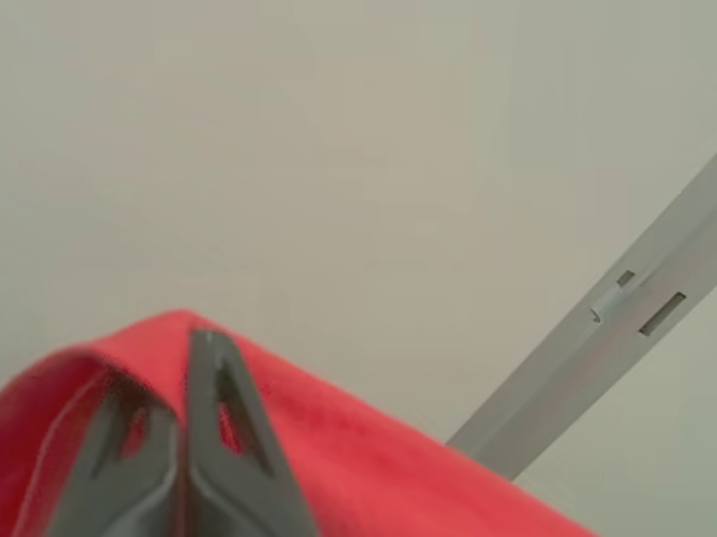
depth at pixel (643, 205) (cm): 51
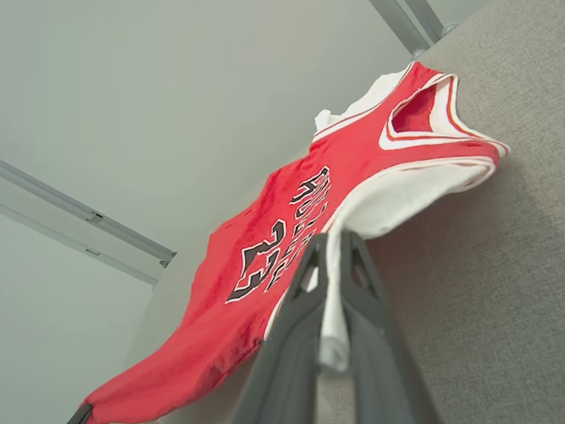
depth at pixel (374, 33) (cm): 70
